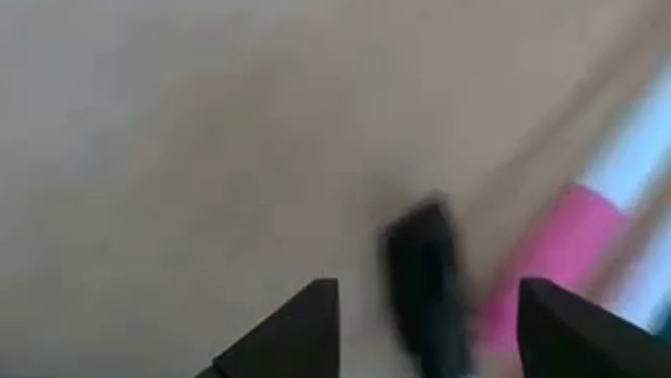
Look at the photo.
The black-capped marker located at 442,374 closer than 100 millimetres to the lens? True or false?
false
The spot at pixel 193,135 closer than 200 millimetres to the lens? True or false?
true
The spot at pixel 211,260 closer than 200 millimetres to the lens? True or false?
true
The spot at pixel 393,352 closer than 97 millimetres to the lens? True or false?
false
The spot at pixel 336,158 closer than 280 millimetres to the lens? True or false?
true
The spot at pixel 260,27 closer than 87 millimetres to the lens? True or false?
false
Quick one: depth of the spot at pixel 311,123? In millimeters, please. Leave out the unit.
130
